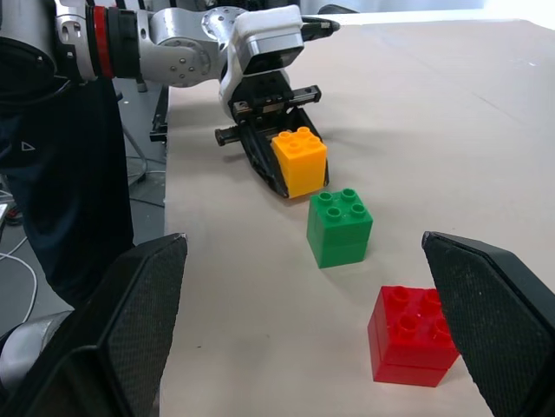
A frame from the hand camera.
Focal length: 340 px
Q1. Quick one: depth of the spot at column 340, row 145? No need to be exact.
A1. roughly 33 cm

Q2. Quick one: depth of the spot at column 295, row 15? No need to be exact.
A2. roughly 22 cm

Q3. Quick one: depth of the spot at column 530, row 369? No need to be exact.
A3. roughly 6 cm

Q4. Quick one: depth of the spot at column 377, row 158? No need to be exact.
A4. roughly 31 cm

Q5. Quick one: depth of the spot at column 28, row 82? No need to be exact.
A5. roughly 26 cm

